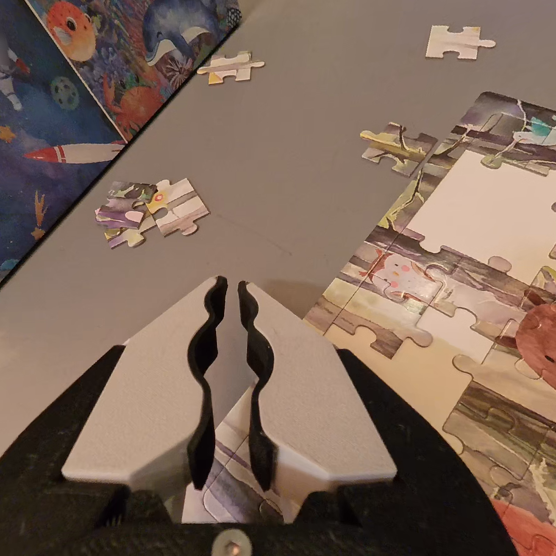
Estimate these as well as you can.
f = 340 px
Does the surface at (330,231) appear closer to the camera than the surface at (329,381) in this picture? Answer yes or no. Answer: no
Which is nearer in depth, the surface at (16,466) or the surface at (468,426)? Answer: surface at (16,466)
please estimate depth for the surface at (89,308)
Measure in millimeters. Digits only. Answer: 181
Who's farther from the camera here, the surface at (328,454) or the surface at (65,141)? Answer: surface at (65,141)
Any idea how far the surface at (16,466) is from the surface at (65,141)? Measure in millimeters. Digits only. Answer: 207
